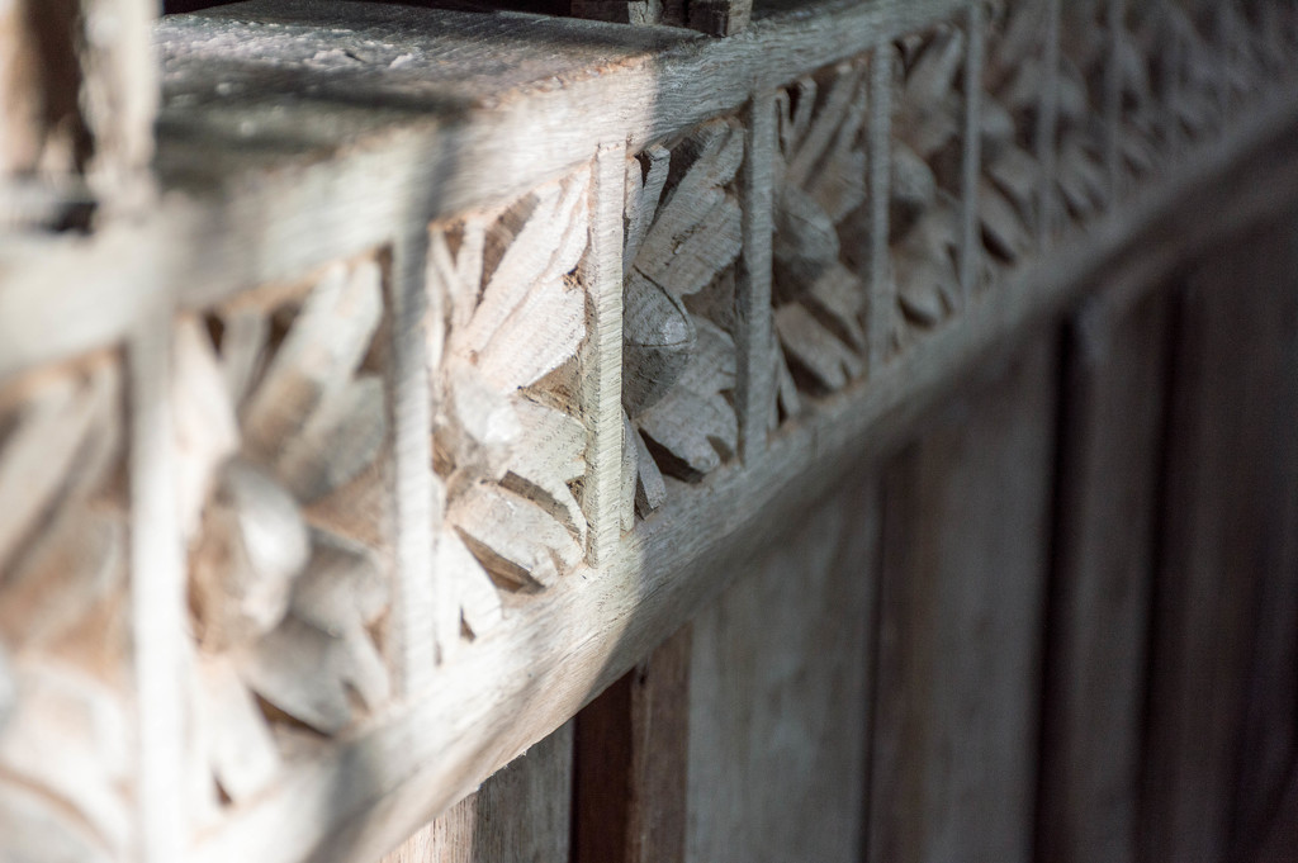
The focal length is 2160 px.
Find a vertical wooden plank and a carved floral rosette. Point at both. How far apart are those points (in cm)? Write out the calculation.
Vertical wooden plank: at (412, 472), depth ≈ 53.8 cm
Carved floral rosette: at (283, 522), depth ≈ 49.2 cm
Offset across the image ≈ 2.6 cm
Depth offset = 53.8 - 49.2 = 4.6 cm
Distance = sqrt(offset across the image^2 + depth offset^2) = sqrt(2.6^2 + 4.6^2) = 5.3 cm
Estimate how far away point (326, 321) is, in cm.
50.2
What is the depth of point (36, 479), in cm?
44.1
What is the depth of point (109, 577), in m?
0.455
